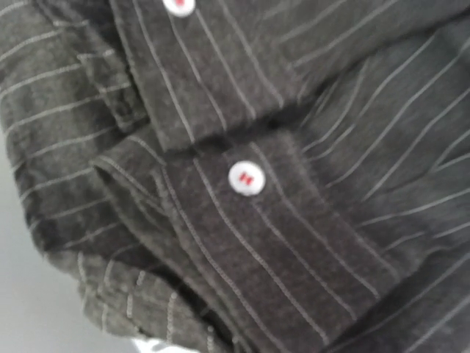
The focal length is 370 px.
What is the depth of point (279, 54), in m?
0.130
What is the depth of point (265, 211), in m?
0.113
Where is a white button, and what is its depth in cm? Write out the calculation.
Pixel: (247, 178)
Edges: (230, 170), (263, 187)
Size in pixels = sqrt((263 - 230)^2 + (187 - 170)^2) = 37 px
Physical size: about 1.2 cm
Distance = focal length * physical size / size in pixels = 370 * 1.2 / 37 = 12.0 cm
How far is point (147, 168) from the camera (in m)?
0.111
